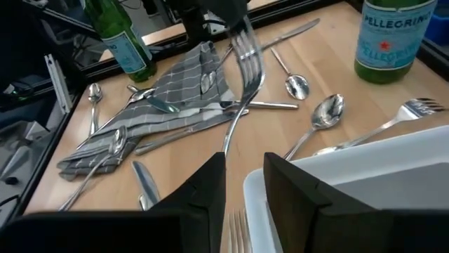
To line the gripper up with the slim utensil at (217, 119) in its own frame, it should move 2.1 centimetres left and 7.6 centimetres down.
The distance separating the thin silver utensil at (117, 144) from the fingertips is 37.0 centimetres.
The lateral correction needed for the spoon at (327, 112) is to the right.
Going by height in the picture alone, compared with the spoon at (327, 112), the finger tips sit lower.
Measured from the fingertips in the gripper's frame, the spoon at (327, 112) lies 14.4 centimetres right, 4.5 centimetres down and 22.8 centimetres forward.
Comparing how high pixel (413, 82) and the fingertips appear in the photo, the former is higher.
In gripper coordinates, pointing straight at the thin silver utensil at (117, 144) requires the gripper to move down.
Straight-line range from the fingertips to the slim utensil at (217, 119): 29.8 centimetres.
